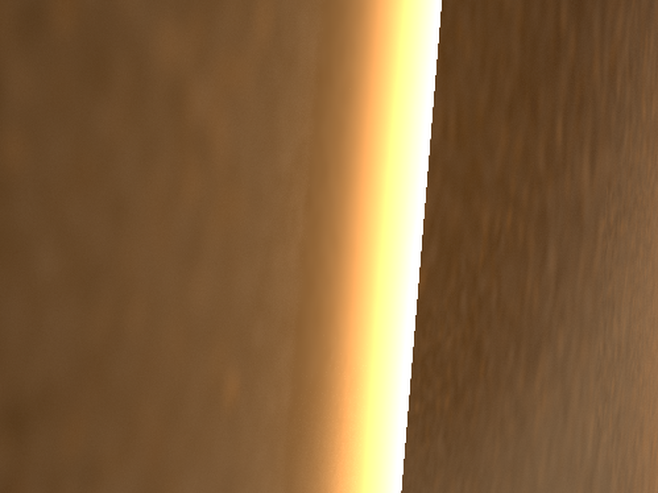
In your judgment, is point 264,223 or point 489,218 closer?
point 264,223

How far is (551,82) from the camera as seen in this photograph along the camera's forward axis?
150cm

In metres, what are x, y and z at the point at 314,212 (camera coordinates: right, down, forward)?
(-0.01, -0.03, 0.97)

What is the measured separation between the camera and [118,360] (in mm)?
708

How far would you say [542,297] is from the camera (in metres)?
1.56

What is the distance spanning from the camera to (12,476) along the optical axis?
0.62 metres

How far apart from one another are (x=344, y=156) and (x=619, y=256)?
50.6 inches

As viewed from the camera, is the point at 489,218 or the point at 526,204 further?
the point at 526,204

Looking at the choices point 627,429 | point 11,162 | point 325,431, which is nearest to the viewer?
point 11,162

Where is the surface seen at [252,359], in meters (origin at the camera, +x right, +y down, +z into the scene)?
(-0.06, 0.08, 0.89)

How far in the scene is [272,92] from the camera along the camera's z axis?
34.4 inches

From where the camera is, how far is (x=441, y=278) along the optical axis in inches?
44.0

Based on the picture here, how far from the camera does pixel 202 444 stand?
2.70 feet

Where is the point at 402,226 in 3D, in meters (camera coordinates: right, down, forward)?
(0.08, -0.02, 1.20)

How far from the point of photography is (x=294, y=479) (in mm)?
987

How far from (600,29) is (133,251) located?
1.27 meters

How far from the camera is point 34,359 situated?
0.63 m

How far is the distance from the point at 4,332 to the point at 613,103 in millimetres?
1555

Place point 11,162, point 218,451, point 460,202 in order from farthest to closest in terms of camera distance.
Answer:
1. point 460,202
2. point 218,451
3. point 11,162

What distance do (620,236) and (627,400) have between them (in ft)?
1.50

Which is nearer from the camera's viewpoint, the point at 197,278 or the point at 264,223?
the point at 197,278

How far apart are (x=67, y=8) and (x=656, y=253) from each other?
2321 millimetres

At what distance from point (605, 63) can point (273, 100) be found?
1130 mm
